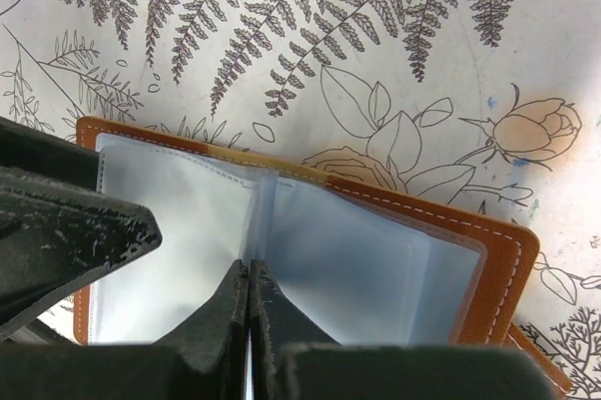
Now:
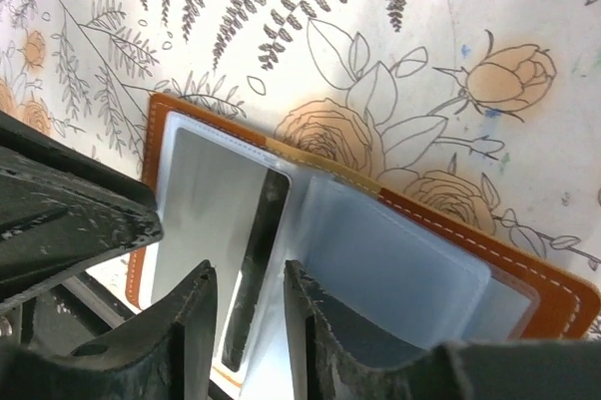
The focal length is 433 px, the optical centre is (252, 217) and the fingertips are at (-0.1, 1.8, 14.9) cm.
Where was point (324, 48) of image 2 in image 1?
[341, 96]
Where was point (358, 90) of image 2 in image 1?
[380, 139]
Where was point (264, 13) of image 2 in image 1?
[270, 58]
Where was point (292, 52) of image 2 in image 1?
[303, 99]
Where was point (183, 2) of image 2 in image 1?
[172, 43]
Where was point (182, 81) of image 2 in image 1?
[173, 126]
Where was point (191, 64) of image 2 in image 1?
[184, 108]
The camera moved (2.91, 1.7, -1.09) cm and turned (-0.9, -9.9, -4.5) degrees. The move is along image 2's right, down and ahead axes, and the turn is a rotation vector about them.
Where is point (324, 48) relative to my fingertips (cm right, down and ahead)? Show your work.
Match in image 1: (341, 96)
Lens distortion: small
With the camera's turn undone = (341, 96) rotated by (0.9, 9.9, 4.5) degrees = (434, 93)
Disparity in x = 434 - 324 = 110 px
Pixels from centre = 434 - 252 = 182 px
Depth = (focal length · move right - pixels from centre · move ahead) / disparity = (433 · 2.91 - 182 · (-1.09)) / 110 = (1260.03 - (-198.38)) / 110 = 1458.41 / 110 = 13.3 cm
Right of the camera = (x - centre x) · depth / focal length = (324 - 252) · 13.3 / 433 = 2.2 cm
Down from the camera = (y - centre y) · depth / focal length = (48 - 217) · 13.3 / 433 = -5.2 cm
Offset = (right, down, depth) - fingertips = (2.2, -5.2, 13.3) - (-0.1, 1.8, 14.9) = (2.3, -7.0, -1.6) cm
Between the fingers? no
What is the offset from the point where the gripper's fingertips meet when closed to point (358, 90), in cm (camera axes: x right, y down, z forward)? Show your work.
Match in image 1: (380, 139)
Lens distortion: small
With the camera's turn undone = (380, 139) rotated by (0.9, 9.9, 4.5) degrees = (474, 140)
Disparity in x = 474 - 358 = 116 px
Pixels from centre = 474 - 252 = 222 px
Depth = (focal length · move right - pixels from centre · move ahead) / disparity = (433 · 2.91 - 222 · (-1.09)) / 116 = (1260.03 - (-241.98)) / 116 = 1502.01 / 116 = 12.9 cm
Right of the camera = (x - centre x) · depth / focal length = (358 - 252) · 12.9 / 433 = 3.2 cm
Down from the camera = (y - centre y) · depth / focal length = (90 - 217) · 12.9 / 433 = -3.8 cm
Offset = (right, down, depth) - fingertips = (3.2, -3.8, 12.9) - (-0.1, 1.8, 14.9) = (3.3, -5.6, -2.0) cm
Between the fingers? no
